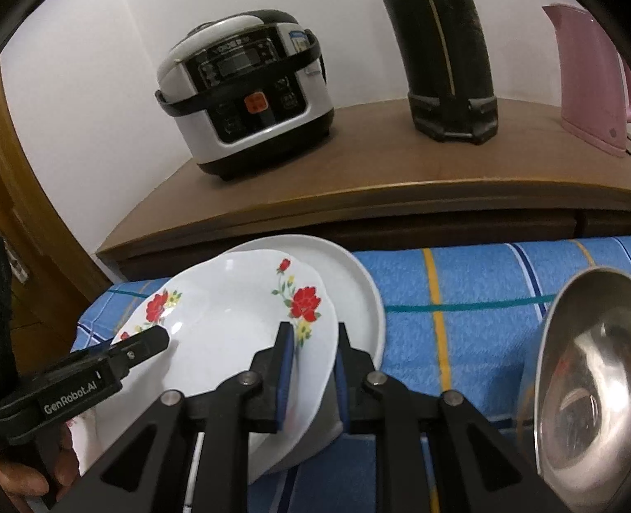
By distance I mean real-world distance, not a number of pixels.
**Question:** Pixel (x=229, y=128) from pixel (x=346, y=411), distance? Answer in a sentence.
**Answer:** The real-world distance between pixel (x=229, y=128) and pixel (x=346, y=411) is approximately 27.5 cm.

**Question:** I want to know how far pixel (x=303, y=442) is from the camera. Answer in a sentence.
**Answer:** Pixel (x=303, y=442) is at a depth of 10.3 cm.

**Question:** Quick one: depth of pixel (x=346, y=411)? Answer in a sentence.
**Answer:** The depth of pixel (x=346, y=411) is 6.8 cm.

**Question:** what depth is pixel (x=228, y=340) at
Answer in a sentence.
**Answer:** The scene depth at pixel (x=228, y=340) is 15.6 cm.

